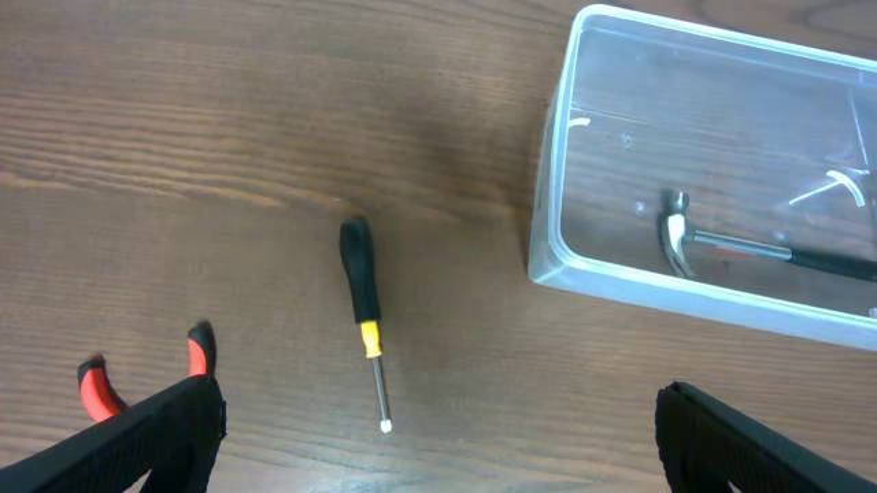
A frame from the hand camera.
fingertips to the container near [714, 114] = right 9.1 inches / up 0.4 inches / forward 12.4 inches
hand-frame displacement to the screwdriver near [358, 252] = left 2.3 inches / down 2.9 inches / forward 8.5 inches
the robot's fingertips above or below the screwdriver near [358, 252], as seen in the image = below
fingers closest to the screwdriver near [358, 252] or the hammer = the screwdriver
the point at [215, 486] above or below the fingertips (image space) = below
